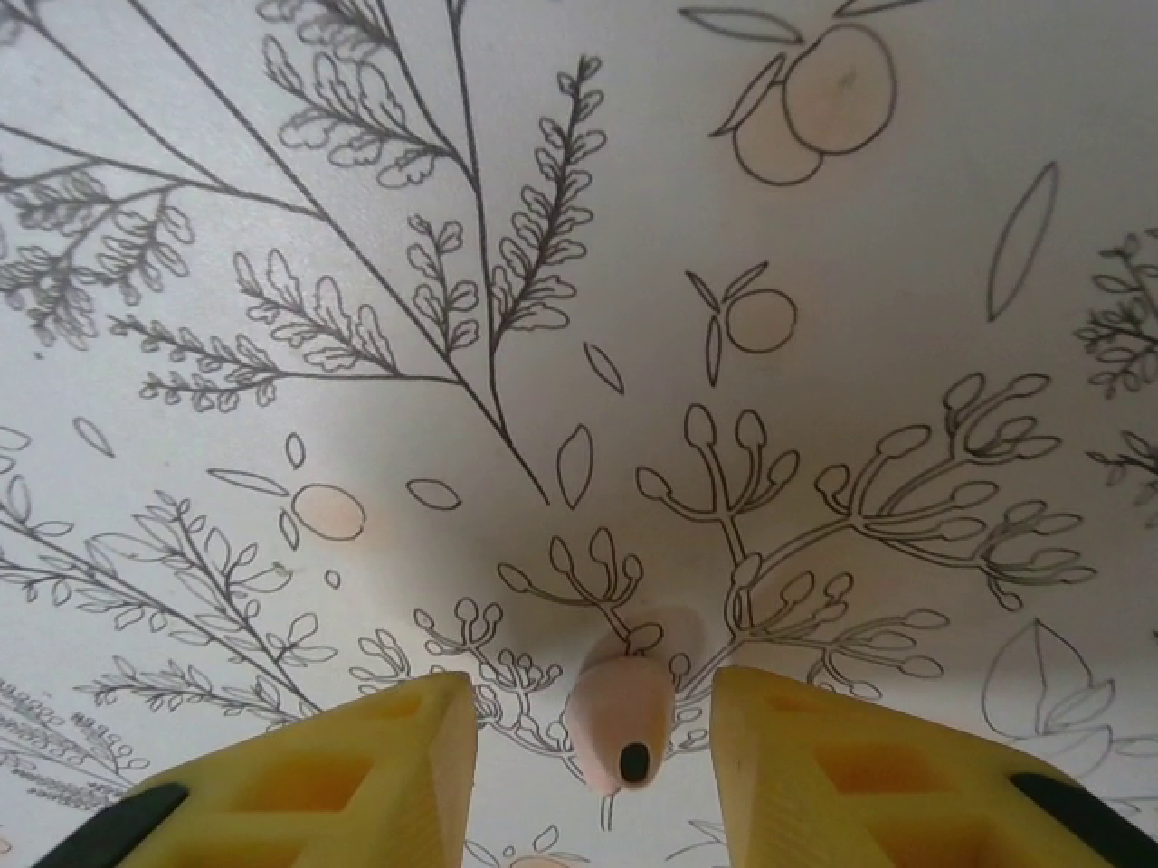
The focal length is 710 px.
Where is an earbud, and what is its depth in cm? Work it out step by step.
Pixel: (621, 704)
Edge pixels: (608, 660), (640, 788)
Size in pixels = sqrt((640 - 608)**2 + (788 - 660)**2) = 132 px
Real size ~ 1.7 cm
Depth = focal length * real size / size in pixels = 710 * 1.7 / 132 = 9.1 cm
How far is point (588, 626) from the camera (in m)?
0.09
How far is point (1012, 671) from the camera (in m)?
0.09
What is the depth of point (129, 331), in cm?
7.3
